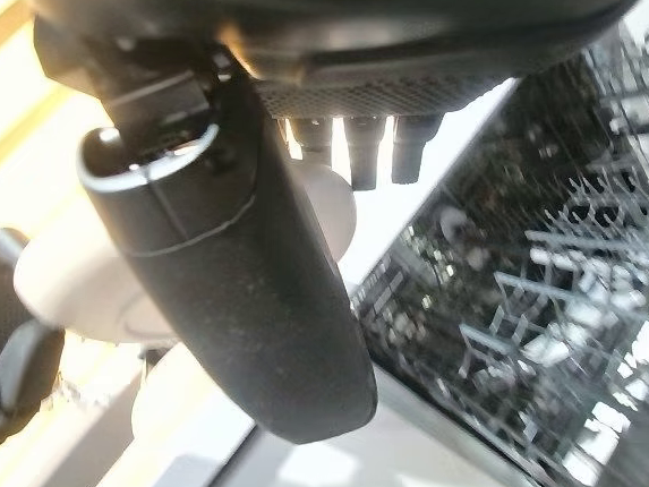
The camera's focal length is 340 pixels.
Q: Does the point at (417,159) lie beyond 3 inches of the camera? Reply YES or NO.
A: YES
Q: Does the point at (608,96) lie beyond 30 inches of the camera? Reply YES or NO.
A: NO
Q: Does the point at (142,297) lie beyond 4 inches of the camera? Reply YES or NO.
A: YES
